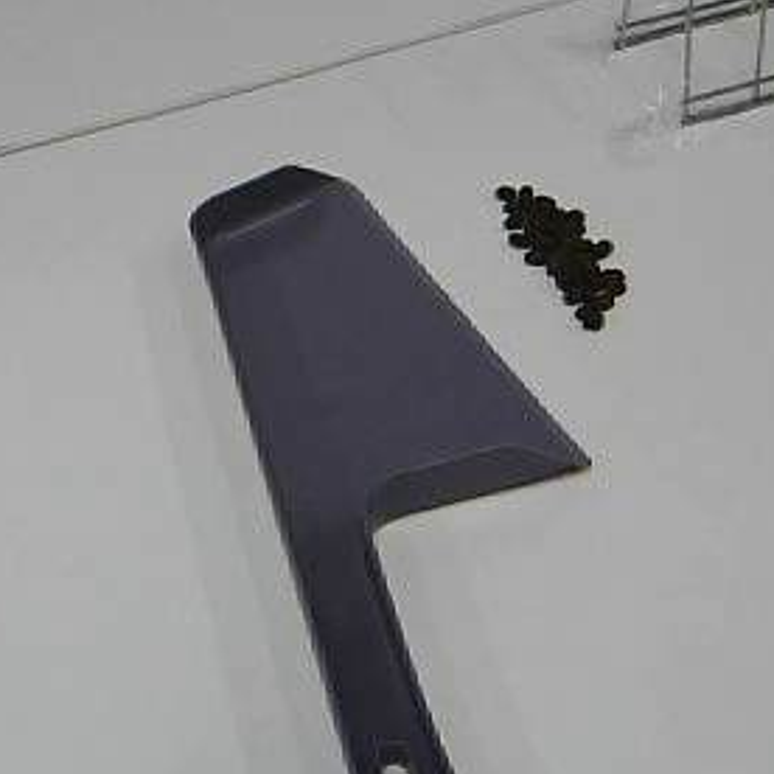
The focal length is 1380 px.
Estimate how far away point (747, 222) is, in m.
0.595
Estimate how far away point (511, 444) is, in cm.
51.4
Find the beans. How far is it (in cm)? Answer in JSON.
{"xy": [567, 250], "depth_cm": 59.1}
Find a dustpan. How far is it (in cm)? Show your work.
Pixel: (365, 436)
Endpoints: (281, 532), (577, 446)
Size in the image = sqrt((577 - 281)**2 + (532 - 446)**2) = 308 px
True size ~ 11.5 cm
Distance = focal length * true size / size in the image = 1380 * 11.5 / 308 = 51.5 cm
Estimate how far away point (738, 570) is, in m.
0.471
